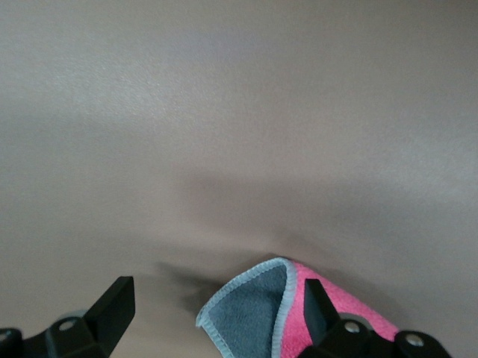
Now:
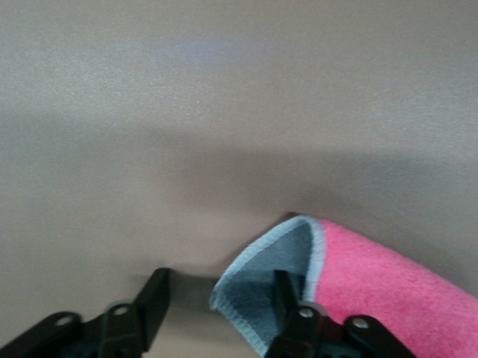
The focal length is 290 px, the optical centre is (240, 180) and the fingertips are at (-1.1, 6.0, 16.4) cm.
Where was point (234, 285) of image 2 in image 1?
[218, 308]
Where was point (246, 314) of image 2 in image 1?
[226, 335]
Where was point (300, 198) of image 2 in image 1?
[282, 239]
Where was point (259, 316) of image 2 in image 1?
[236, 338]
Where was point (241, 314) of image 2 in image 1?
[221, 334]
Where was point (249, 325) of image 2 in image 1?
[227, 345]
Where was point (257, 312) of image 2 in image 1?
[235, 334]
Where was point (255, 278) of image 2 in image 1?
[237, 305]
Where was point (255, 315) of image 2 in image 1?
[233, 337]
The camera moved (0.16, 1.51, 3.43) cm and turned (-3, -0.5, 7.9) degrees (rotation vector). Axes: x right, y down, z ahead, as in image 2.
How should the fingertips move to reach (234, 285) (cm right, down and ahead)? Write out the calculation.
Same point in image 1: (218, 308)
Lens distortion: small
Without the rotation = (218, 308) rotated by (3, 0.5, -7.9) degrees = (237, 292)
Parallax in y = 292 - 285 = 7 px, too small to triangulate
Depth by eye ~ 14.3 cm
Right of the camera = (x - centre x) * depth / focal length = (234 - 240) * 14.3 / 290 = -0.3 cm
Down from the camera = (y - centre y) * depth / focal length = (285 - 180) * 14.3 / 290 = 5.2 cm
Offset = (right, down, depth) - fingertips = (-0.3, 5.2, 14.3) - (-1.1, 6.0, 16.4) = (0.8, -0.8, -2.1) cm
Between the fingers? yes
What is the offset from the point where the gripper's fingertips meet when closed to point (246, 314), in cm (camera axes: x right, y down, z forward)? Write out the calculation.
Same point in image 1: (226, 335)
Lens distortion: small
Without the rotation = (226, 335) rotated by (3, 0.5, -7.9) degrees = (249, 316)
Parallax in x = 249 - 246 = 3 px, too small to triangulate
Depth by eye ~ 14.6 cm
Right of the camera = (x - centre x) * depth / focal length = (246 - 240) * 14.6 / 290 = 0.3 cm
Down from the camera = (y - centre y) * depth / focal length = (314 - 180) * 14.6 / 290 = 6.7 cm
Offset = (right, down, depth) - fingertips = (0.3, 6.7, 14.6) - (-1.1, 6.0, 16.4) = (1.4, 0.7, -1.8) cm
Between the fingers? yes
